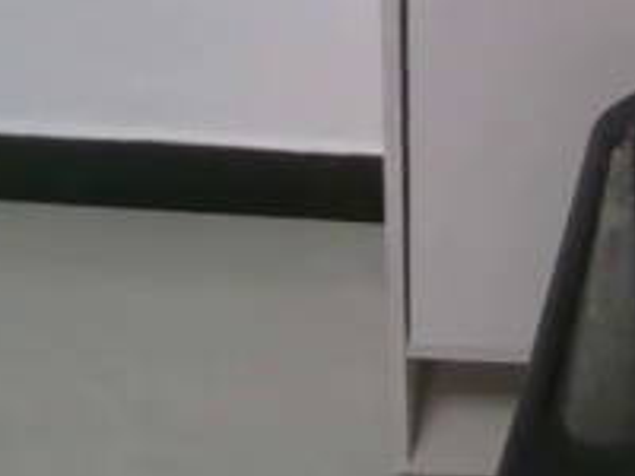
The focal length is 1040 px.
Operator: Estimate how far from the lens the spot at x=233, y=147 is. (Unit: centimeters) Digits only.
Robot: 95.0
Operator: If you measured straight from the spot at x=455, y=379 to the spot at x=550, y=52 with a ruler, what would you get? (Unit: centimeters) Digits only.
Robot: 39.1
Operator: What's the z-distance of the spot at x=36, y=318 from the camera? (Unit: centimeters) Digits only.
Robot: 94.0
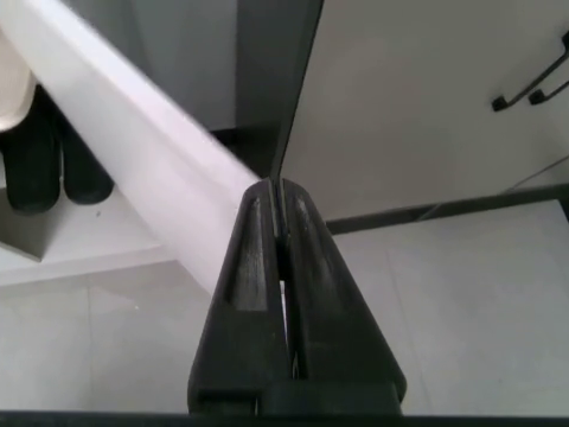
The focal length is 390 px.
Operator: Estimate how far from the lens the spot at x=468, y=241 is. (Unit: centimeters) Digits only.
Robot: 108.0
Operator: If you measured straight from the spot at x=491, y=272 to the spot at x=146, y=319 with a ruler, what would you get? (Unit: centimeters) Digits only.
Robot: 88.9
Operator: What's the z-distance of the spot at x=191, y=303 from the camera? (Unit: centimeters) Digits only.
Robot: 90.7
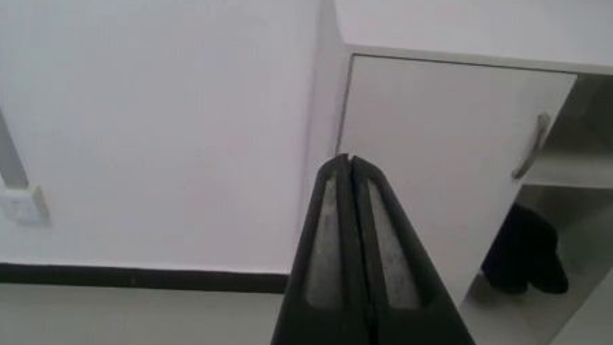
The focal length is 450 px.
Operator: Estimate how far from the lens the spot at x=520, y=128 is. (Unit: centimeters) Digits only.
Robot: 53.1
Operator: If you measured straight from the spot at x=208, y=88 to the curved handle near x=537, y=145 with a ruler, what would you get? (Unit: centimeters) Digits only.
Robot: 54.6
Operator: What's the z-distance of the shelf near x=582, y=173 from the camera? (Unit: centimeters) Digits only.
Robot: 71.0
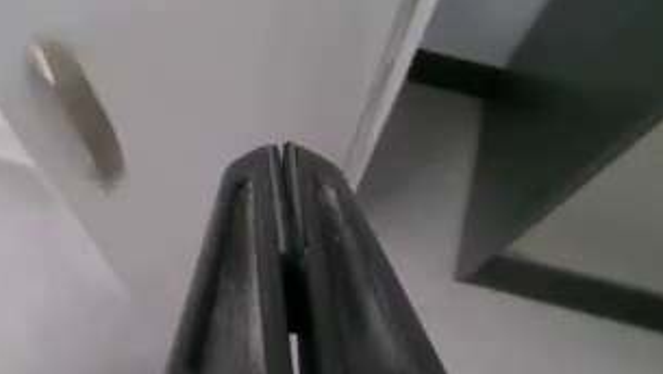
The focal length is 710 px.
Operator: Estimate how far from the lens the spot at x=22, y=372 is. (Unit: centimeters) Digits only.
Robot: 93.0
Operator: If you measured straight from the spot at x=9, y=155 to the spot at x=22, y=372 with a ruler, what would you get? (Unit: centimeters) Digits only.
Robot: 31.5
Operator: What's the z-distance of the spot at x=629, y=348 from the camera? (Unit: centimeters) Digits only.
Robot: 101.8
